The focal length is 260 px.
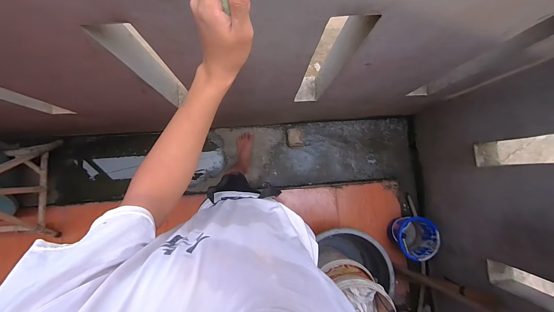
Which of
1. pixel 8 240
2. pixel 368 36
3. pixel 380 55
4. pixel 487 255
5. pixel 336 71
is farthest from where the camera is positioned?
pixel 8 240

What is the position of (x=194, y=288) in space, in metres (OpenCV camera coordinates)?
(-0.076, 0.121, 0.236)

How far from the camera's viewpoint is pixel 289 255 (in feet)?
1.26

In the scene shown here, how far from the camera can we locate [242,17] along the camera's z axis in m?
0.29

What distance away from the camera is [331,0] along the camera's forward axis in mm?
475

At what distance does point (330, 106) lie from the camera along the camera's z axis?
1.42m

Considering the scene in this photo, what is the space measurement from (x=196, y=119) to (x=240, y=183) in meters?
0.61

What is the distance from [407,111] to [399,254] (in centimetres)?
90.2

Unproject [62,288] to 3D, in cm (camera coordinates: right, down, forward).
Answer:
(-16.1, 9.9, 19.4)

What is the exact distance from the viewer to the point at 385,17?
551mm

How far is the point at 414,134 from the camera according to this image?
1.66 metres

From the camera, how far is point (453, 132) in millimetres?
1367

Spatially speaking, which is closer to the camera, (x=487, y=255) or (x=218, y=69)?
(x=218, y=69)

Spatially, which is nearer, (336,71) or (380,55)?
(380,55)

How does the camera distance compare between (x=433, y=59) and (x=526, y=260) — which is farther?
(x=526, y=260)

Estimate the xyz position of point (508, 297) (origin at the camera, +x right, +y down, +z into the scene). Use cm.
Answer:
(92.2, 56.2, 103.2)

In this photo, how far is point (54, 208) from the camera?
155.1 cm

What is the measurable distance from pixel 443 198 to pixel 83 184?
2194 mm

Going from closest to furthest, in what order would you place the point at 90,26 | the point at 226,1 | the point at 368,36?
the point at 226,1, the point at 90,26, the point at 368,36

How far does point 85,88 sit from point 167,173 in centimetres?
92.2

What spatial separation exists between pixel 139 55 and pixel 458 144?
4.849ft

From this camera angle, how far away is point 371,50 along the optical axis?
27.32 inches

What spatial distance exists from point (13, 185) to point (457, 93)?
243.6 cm
